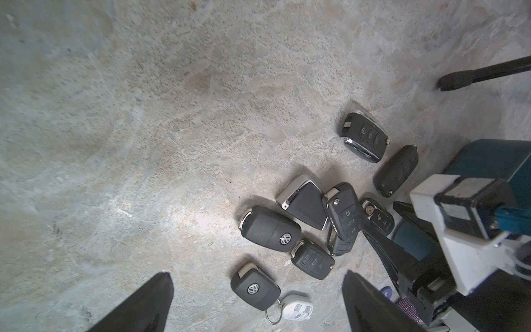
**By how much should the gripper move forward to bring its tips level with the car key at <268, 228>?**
approximately 7.2 cm

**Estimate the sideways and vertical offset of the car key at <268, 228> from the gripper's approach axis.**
right: 0.9 cm, down: 3.5 cm

